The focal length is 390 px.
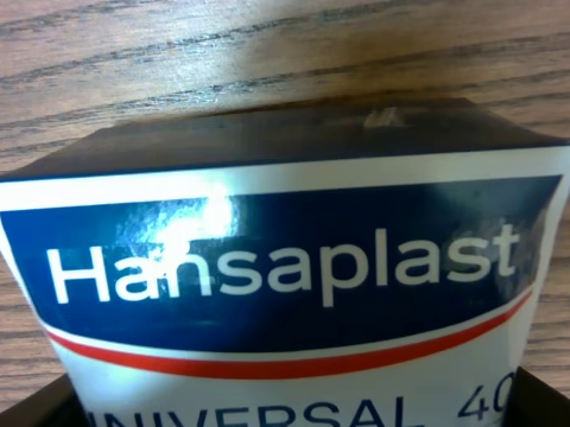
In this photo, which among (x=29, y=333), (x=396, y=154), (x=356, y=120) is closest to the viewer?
(x=396, y=154)

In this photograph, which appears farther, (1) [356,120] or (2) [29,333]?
(2) [29,333]

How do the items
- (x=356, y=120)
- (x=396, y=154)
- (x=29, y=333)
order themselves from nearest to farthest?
(x=396, y=154), (x=356, y=120), (x=29, y=333)

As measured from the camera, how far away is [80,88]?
8.4 cm

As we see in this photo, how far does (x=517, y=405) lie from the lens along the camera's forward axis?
62 millimetres

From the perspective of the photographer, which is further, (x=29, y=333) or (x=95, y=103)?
(x=29, y=333)

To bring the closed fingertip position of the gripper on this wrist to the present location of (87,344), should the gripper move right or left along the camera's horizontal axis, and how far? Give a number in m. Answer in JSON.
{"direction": "left", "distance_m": 0.032}

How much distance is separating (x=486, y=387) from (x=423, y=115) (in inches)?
1.87

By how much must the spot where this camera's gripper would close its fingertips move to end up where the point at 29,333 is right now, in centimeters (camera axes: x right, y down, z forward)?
(-7.5, 0.0, 1.6)

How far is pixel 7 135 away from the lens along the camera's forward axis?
0.291 ft

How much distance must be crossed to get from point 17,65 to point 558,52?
4.44 inches

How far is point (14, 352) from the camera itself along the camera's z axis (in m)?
0.113

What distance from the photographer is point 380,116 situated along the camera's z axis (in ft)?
0.233

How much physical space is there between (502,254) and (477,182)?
0.037ft

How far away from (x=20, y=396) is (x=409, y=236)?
13.2cm

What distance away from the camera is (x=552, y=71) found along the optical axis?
3.05 inches

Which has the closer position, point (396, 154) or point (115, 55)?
point (396, 154)

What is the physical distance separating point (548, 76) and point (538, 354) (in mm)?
75

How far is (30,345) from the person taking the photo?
0.368 ft

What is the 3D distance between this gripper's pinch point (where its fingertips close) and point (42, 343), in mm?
74

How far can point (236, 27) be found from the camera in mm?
78

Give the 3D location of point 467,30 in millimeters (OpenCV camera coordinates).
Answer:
(37, -37, 75)

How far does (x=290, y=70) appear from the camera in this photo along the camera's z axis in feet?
0.263

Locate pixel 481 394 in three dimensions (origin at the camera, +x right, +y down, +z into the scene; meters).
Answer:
(0.030, 0.028, 0.058)

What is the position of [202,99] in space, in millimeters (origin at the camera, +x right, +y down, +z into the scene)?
(-18, -25, 83)

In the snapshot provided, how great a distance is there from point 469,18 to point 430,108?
0.019m
